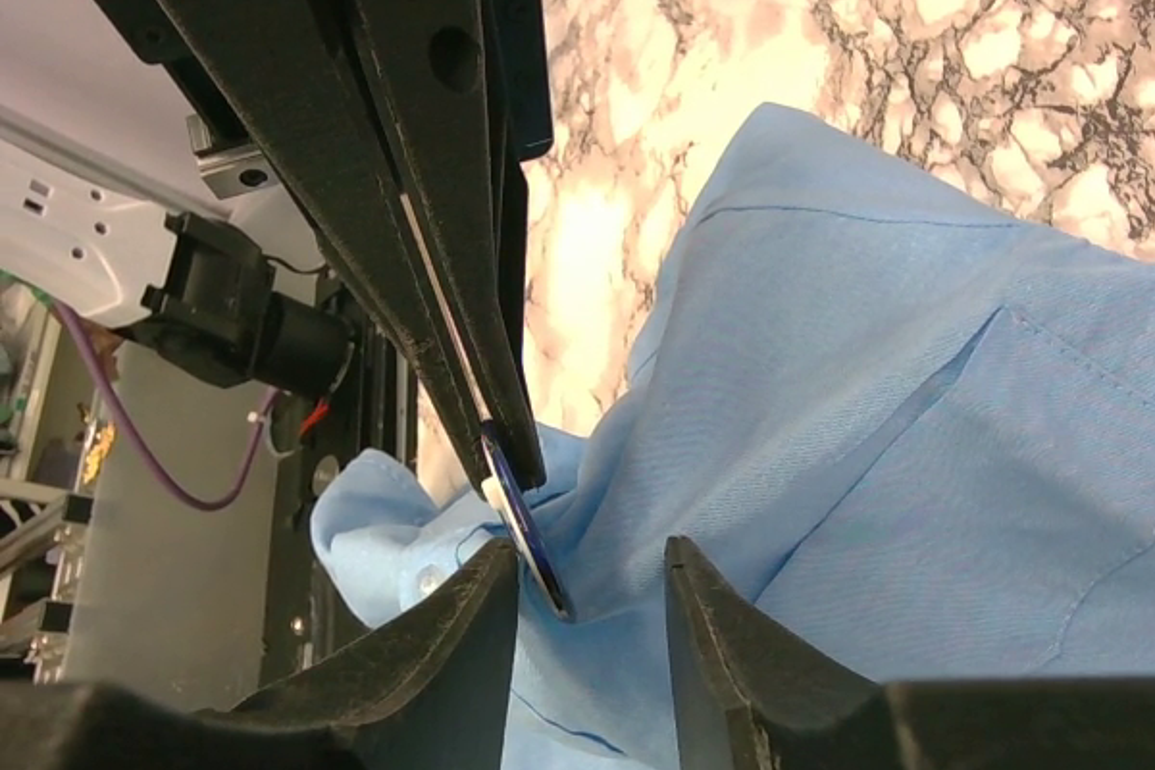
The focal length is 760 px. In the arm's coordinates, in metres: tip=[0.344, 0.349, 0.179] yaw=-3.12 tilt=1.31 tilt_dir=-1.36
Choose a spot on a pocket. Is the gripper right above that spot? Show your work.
Pocket: at (1036, 478)
Where the gripper would land: (634, 568)
Error right in the image: about 0.073 m
Error up in the image: about 0.016 m
Image right, in the arm's axes = (cos(yaw), sin(yaw)) = (cos(-3.12), sin(-3.12)) = (-1.000, -0.022)
Image up, in the arm's axes = (-sin(yaw), cos(yaw)) = (0.022, -1.000)
Move = error right * image right + error up * image up = 0.073 * (-1.000, -0.022) + 0.016 * (0.022, -1.000) = (-0.073, -0.018) m
Goal = tip + move = (0.344, 0.349) + (-0.073, -0.018) = (0.271, 0.331) m
Length of the move = sqrt((-0.073)^2 + (-0.018)^2) = 0.075 m
Lined up (within 0.02 m)? 0.075 >= 0.02, so no
